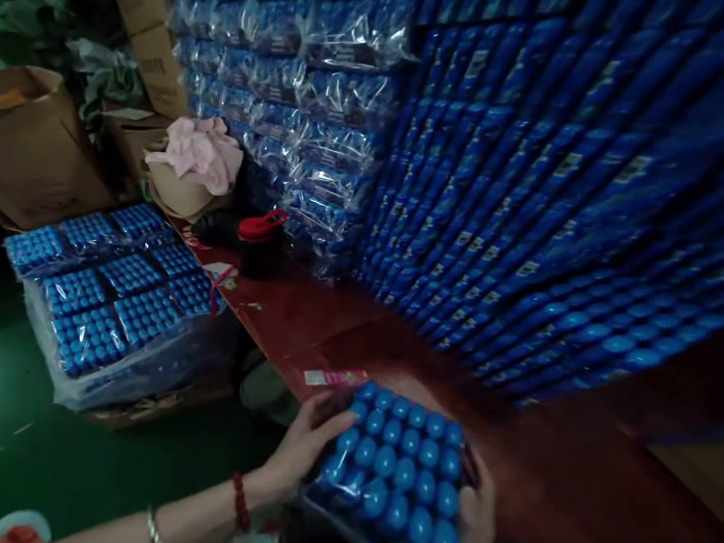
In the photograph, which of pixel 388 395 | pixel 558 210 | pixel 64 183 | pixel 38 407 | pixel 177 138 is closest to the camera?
pixel 558 210

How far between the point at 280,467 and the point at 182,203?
638 mm

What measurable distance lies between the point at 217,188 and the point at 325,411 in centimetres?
51.0

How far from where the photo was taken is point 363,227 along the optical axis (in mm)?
559

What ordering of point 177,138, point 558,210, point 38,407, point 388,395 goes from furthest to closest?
point 38,407
point 177,138
point 388,395
point 558,210

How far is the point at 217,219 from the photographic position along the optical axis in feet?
1.894

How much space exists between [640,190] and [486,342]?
0.277 metres

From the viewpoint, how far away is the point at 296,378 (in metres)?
0.472

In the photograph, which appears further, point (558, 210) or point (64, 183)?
point (64, 183)

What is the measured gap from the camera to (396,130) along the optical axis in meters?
0.401

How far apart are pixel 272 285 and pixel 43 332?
54.3cm

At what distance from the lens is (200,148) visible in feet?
1.617

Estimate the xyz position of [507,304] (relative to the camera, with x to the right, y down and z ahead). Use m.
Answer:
(0.160, 0.049, 0.457)

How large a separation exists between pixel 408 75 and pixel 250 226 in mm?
316

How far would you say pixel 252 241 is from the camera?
50.4 centimetres

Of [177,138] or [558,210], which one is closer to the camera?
[558,210]

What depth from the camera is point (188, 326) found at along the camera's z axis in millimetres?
604

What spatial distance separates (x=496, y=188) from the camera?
1.244ft

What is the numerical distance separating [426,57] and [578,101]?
5.81 inches

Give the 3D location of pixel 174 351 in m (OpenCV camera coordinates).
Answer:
(-0.420, 0.254, 0.629)

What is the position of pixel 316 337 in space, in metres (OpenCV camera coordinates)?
(-0.077, 0.147, 0.536)

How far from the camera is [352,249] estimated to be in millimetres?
597

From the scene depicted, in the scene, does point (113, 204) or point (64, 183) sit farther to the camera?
point (113, 204)
